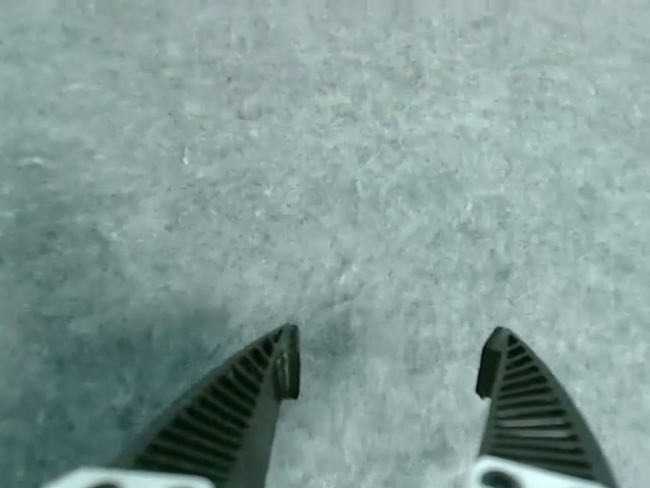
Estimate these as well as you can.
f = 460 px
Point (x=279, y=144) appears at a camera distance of 8in.
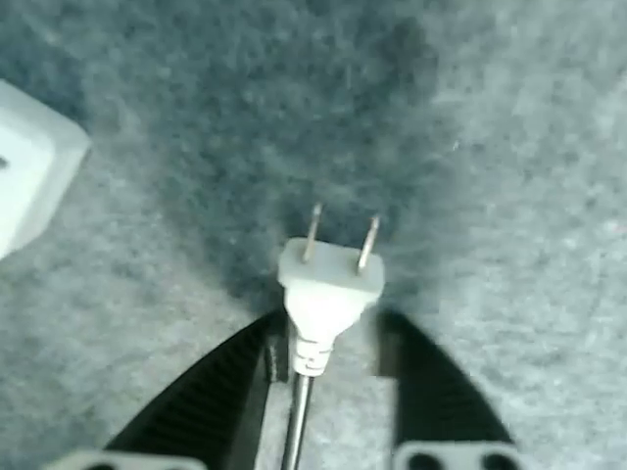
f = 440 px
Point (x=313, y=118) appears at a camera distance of 4in.
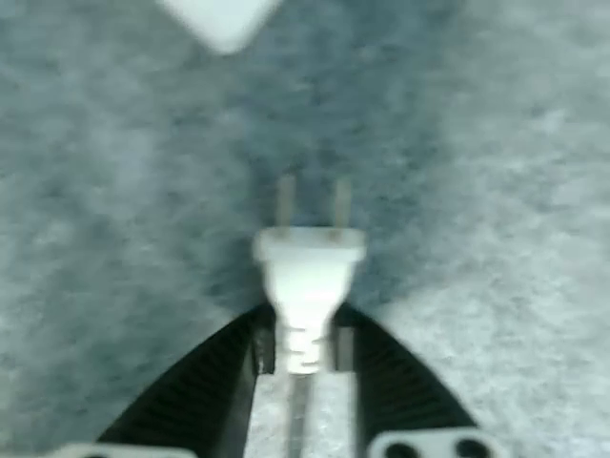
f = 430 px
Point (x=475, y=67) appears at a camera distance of 3in.
